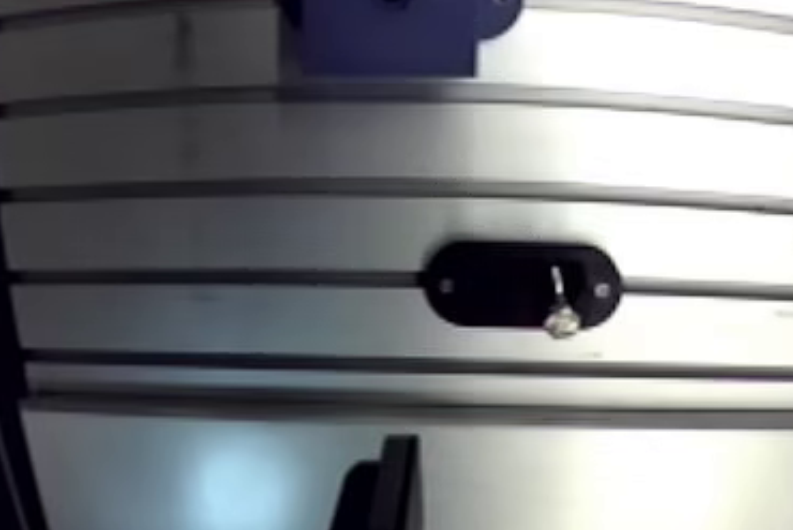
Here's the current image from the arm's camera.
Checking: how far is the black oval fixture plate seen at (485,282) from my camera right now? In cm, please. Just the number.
42.7
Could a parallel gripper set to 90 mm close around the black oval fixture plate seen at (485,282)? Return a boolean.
True
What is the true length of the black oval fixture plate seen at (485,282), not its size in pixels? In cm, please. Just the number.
10.6
